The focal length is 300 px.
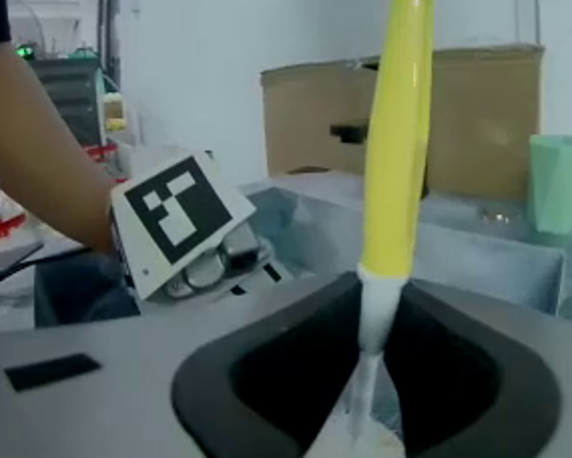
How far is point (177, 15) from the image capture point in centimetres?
104.0

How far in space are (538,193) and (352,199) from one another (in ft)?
0.79

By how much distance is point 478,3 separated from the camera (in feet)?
0.94

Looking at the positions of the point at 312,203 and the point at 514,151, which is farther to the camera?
the point at 312,203

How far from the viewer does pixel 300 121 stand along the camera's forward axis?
626 mm

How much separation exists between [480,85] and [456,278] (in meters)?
0.25

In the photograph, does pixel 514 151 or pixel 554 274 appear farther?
pixel 514 151

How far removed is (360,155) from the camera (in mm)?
523

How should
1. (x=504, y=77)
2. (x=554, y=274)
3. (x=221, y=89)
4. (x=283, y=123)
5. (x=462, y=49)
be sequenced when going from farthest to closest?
(x=221, y=89) → (x=283, y=123) → (x=462, y=49) → (x=504, y=77) → (x=554, y=274)

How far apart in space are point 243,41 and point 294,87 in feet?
0.94

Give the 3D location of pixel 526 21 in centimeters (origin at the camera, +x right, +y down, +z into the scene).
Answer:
(31.1, -26.3, 24.5)

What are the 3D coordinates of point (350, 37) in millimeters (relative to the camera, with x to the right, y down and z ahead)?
(106, -358, 483)

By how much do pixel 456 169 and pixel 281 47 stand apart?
0.51 metres

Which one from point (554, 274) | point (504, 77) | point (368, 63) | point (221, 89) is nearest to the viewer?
point (554, 274)

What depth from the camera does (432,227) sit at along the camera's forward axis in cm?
30.1

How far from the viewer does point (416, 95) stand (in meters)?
0.08

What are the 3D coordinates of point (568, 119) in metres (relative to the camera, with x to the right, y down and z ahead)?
(0.339, -0.112, 0.242)

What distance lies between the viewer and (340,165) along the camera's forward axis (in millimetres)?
571

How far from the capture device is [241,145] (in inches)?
35.44

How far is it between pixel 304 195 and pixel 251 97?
0.46 meters

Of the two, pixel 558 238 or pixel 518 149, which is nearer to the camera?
pixel 558 238

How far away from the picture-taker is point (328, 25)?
0.51m

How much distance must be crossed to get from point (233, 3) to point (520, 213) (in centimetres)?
89.7
